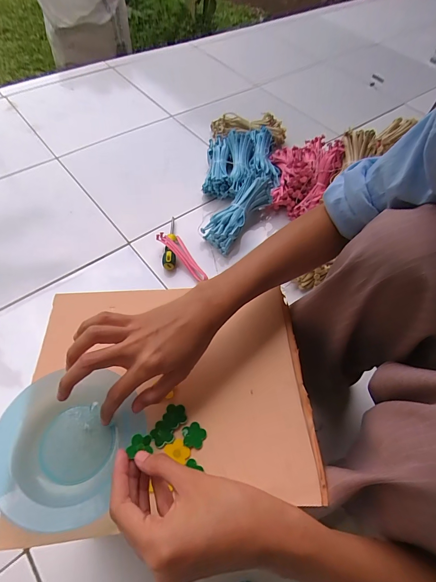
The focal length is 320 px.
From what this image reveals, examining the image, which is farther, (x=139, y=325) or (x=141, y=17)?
(x=141, y=17)

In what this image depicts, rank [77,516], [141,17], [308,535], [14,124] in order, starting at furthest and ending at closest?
[141,17], [14,124], [77,516], [308,535]

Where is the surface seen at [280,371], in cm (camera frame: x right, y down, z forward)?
(6.9, 8.9, 34.8)

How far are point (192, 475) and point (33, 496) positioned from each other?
143 millimetres

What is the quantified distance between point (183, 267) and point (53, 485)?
48.7 centimetres

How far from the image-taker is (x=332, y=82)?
4.767ft

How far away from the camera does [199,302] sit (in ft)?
1.004

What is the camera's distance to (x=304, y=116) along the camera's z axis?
1444 millimetres

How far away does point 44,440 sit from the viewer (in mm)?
290

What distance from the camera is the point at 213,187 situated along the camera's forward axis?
2.579 ft

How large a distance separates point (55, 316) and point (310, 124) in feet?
5.070

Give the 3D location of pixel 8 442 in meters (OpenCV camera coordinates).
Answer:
(-0.184, 0.132, 0.277)

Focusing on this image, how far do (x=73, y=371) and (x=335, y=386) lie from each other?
14.68 inches

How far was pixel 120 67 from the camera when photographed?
1.134 m

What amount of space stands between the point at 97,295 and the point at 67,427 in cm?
14.8

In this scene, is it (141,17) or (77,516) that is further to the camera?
(141,17)

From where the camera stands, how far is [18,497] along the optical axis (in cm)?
25.7

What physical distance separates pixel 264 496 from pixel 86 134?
139.2cm

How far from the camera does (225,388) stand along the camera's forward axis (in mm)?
334

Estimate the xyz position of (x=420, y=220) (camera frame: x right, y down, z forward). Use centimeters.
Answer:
(16.0, -5.6, 25.0)

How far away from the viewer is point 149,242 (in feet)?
2.436

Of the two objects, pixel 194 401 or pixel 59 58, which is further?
pixel 59 58

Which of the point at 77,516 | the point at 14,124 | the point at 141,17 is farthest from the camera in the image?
the point at 141,17
